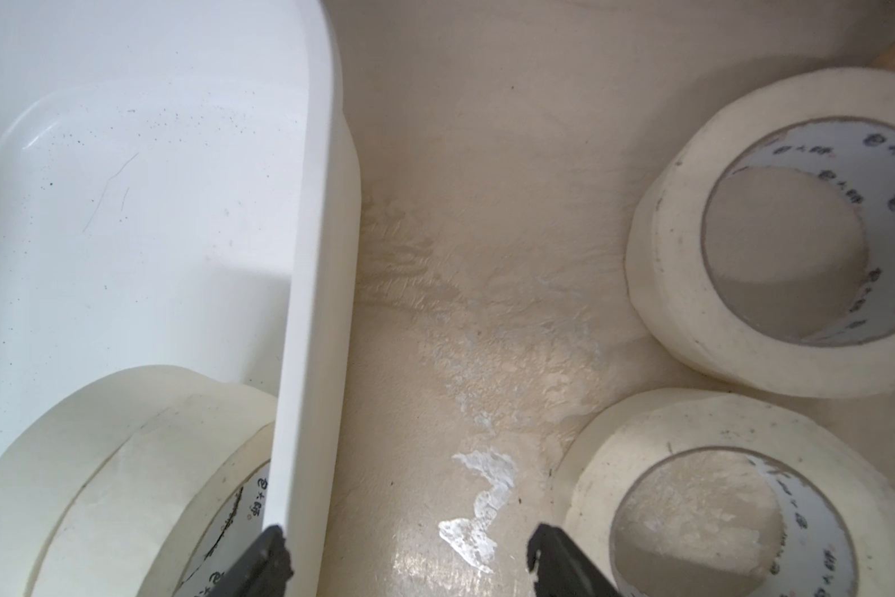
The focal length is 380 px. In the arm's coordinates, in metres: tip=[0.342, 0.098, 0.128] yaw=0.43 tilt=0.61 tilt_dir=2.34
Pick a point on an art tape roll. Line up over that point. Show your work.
Art tape roll: at (857, 135)
Where the gripper would land: (462, 460)
Offset right in the picture ≈ 0.155 m
Offset up in the picture ≈ 0.128 m
Picture right, in the arm's axes = (cos(yaw), sin(yaw)) = (cos(0.43), sin(0.43)) = (0.909, 0.417)
Picture up, in the arm's axes = (-sin(yaw), cos(yaw)) = (-0.417, 0.909)
Move = offset right × picture right + offset up × picture up = 0.155 × (0.909, 0.417) + 0.128 × (-0.417, 0.909) = (0.088, 0.181) m
New position = tip + move = (0.342, 0.098) + (0.088, 0.181) = (0.430, 0.279) m
Length of the move = √(0.088² + 0.181²) = 0.201 m
Lined up before the move (within 0.02 m)? 0.201 ≥ 0.02, so no
